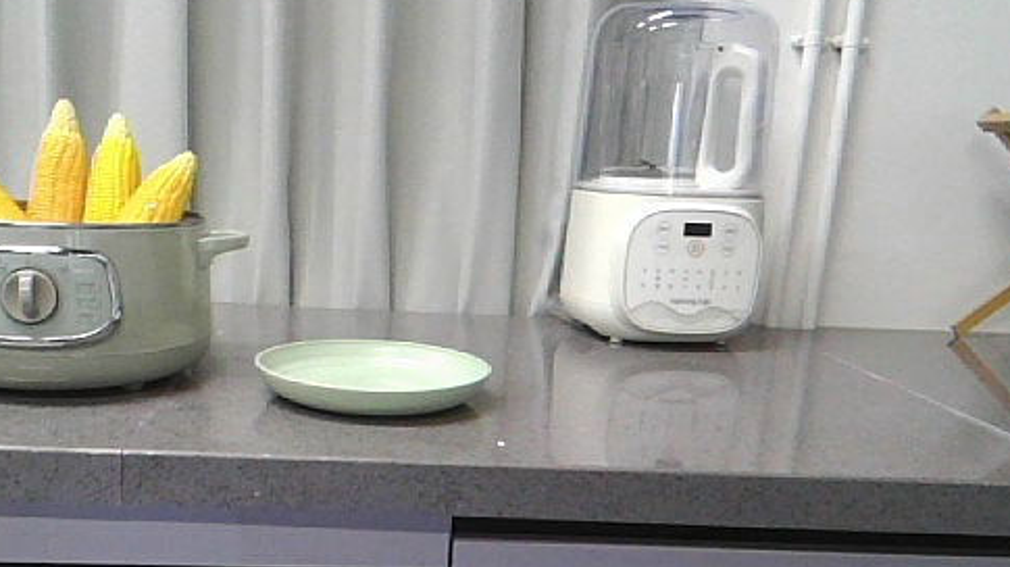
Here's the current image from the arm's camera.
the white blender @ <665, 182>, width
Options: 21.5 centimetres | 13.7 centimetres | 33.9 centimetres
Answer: 21.5 centimetres
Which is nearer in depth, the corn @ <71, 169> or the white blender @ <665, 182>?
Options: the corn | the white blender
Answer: the corn
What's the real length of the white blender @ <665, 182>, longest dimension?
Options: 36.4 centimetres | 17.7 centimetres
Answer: 36.4 centimetres
